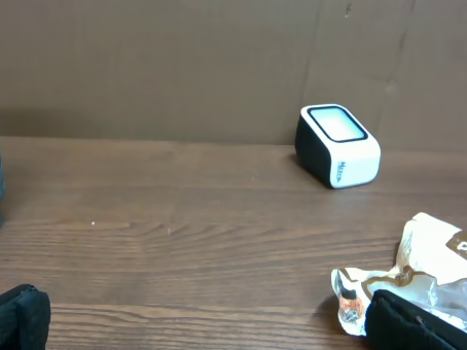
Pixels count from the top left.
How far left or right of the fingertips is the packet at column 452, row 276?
Something like 8.5 in right.
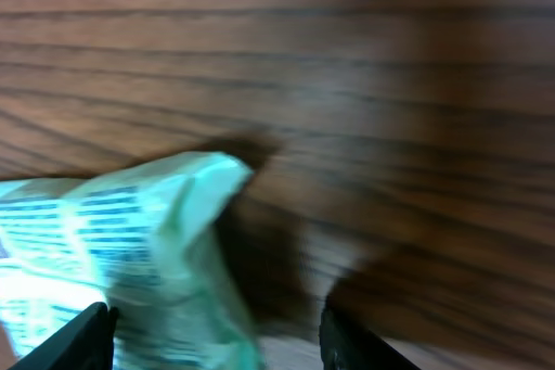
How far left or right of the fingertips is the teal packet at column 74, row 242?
Something like 1.6 in left.
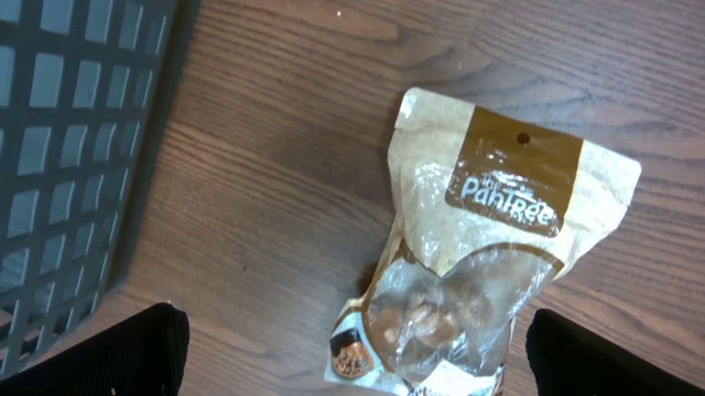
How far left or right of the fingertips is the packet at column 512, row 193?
Something like 3.7 in right.
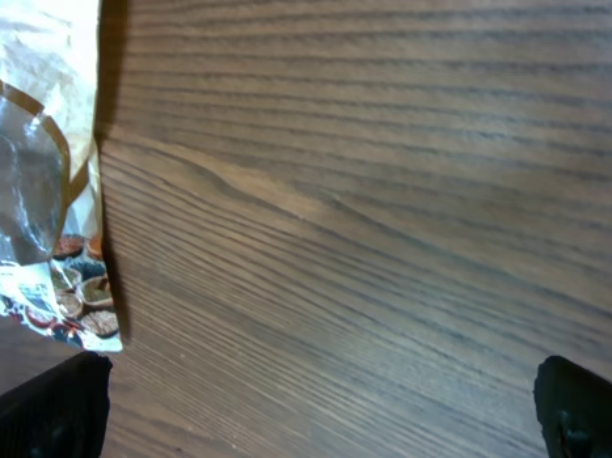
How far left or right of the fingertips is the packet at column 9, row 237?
Something like 6.3 in left.
